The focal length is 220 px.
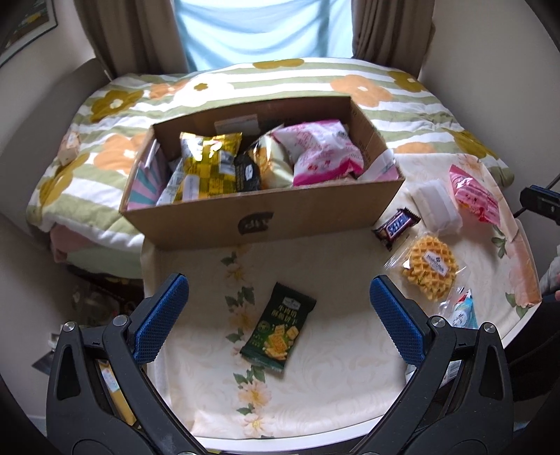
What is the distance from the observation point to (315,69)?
89.1 centimetres

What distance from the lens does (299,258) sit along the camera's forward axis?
0.267m

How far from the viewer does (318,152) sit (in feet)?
0.740

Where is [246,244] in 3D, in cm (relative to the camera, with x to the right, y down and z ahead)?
(-4.4, 3.9, 27.8)

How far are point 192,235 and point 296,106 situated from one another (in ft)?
0.755

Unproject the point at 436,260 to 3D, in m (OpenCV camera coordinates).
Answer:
(0.208, 0.061, 0.226)

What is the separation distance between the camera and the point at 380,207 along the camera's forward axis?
0.783 ft

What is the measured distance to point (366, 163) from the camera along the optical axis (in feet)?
0.890

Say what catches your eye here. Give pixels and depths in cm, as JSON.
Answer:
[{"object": "dark green biscuit packet", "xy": [278, 327], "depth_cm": 22.1}, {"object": "brown open-topped cardboard box", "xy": [266, 214], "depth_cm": 22.1}]

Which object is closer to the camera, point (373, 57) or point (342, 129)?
point (342, 129)

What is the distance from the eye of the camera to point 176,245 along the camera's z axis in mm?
260

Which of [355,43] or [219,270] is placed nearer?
[219,270]

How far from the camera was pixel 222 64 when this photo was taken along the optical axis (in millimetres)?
1174

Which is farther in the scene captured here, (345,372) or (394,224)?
(394,224)

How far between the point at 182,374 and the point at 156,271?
13.7 centimetres

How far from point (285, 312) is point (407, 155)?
350 millimetres

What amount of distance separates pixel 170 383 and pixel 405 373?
281 mm

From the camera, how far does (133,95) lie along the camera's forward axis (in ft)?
2.595
